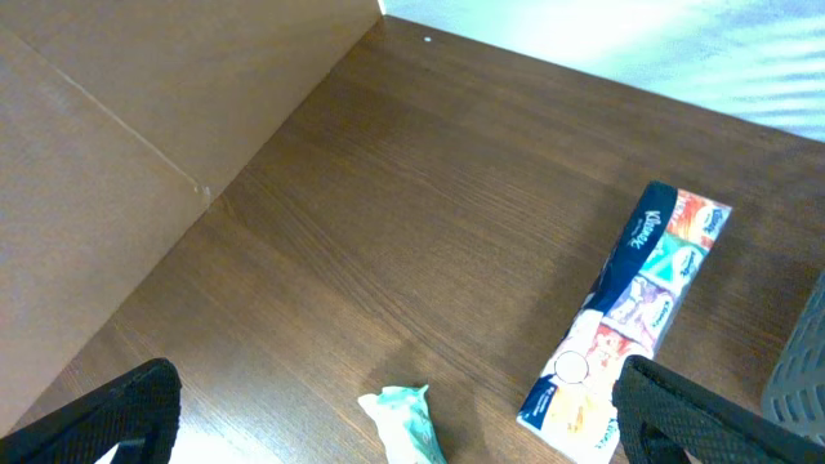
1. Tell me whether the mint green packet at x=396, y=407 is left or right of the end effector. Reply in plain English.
Left.
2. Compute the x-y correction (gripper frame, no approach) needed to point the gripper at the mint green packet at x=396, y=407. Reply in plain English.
To line the gripper up with the mint green packet at x=396, y=407 in its own frame, it should move 1.5 cm to the left and 23.5 cm down.
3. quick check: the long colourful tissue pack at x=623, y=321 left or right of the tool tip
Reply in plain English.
Looks like right.
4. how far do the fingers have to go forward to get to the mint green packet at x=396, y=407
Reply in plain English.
The mint green packet at x=396, y=407 is 19.9 cm ahead.
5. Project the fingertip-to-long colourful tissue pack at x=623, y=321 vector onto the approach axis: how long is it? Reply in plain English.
The long colourful tissue pack at x=623, y=321: 21.7 cm.
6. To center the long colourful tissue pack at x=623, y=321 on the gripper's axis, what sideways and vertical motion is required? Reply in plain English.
Shift 18.0 cm to the right and 15.2 cm down.
